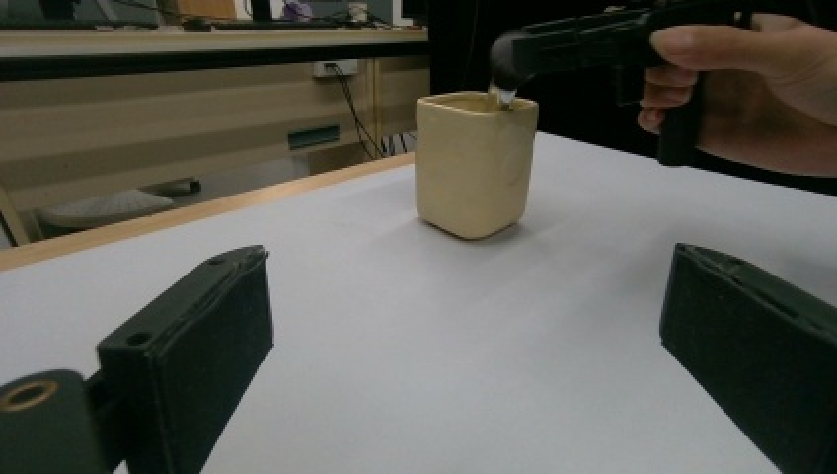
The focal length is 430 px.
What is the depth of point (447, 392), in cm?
22.2
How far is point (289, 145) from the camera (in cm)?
155.1
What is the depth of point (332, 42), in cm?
128.1
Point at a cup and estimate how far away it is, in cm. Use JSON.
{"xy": [474, 145], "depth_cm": 32.5}
